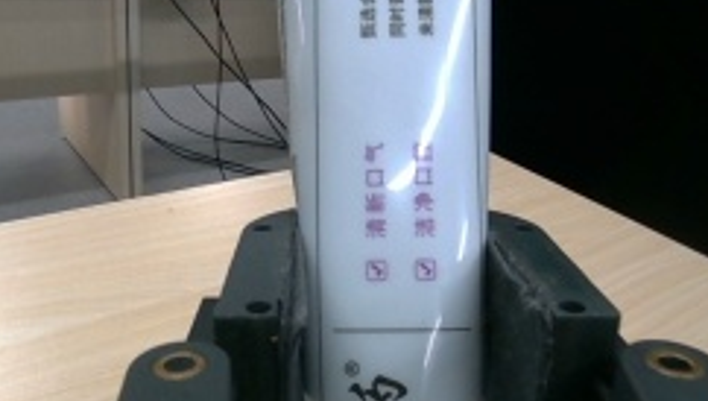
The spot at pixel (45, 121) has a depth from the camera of 207.2 centimetres.
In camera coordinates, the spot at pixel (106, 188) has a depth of 170.9 centimetres.
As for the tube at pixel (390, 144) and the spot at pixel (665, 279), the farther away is the spot at pixel (665, 279).
